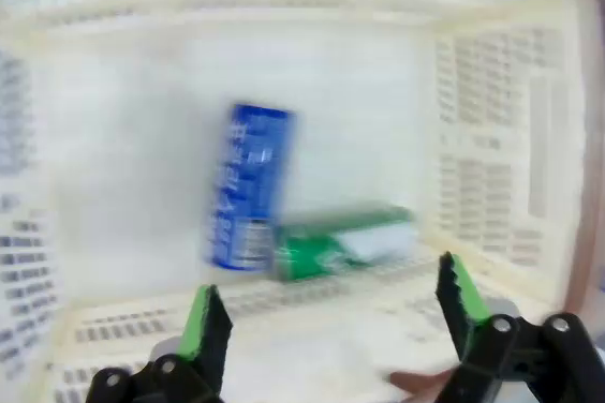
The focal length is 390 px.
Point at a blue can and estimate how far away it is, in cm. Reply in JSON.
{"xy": [249, 188], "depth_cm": 28.9}
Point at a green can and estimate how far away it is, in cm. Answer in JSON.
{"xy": [342, 239], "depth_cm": 32.6}
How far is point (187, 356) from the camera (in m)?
0.10
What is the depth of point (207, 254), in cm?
34.0
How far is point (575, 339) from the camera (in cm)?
8.0
